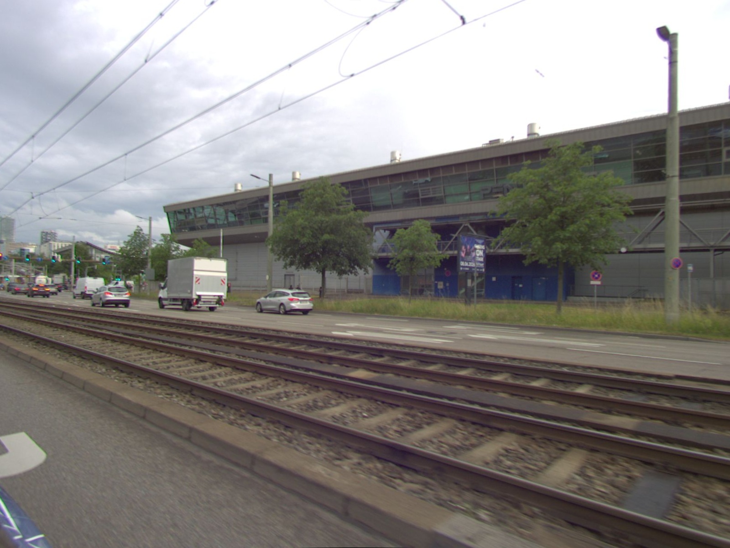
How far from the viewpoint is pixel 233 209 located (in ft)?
239

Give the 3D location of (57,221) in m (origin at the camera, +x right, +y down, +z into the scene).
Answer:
(-20.14, -3.36, 29.45)

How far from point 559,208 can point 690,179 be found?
77.2ft

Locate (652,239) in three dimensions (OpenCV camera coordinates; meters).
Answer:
(26.05, -3.03, 41.66)

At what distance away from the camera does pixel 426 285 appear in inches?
2057

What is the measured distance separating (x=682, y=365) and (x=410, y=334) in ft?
25.8

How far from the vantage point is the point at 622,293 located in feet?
141

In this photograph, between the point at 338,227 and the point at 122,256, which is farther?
the point at 122,256

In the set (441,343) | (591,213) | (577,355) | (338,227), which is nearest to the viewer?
(577,355)

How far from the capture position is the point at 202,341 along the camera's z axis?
11954 mm

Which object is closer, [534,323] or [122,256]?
[534,323]

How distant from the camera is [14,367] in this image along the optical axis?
25.9 ft

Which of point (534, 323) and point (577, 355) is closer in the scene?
point (577, 355)

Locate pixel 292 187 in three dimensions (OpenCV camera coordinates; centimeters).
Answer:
(-1010, -1177, 6322)

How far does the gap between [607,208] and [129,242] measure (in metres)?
67.6

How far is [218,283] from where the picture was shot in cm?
2759

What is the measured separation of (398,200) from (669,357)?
44529 mm

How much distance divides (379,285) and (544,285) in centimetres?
1957

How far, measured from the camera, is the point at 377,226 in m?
56.7

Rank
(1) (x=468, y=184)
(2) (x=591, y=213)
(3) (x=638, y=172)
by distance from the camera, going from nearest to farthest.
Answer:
(2) (x=591, y=213) < (3) (x=638, y=172) < (1) (x=468, y=184)

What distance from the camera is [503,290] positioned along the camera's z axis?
46.5 m

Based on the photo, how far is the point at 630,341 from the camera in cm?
1463

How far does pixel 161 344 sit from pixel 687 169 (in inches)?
1620
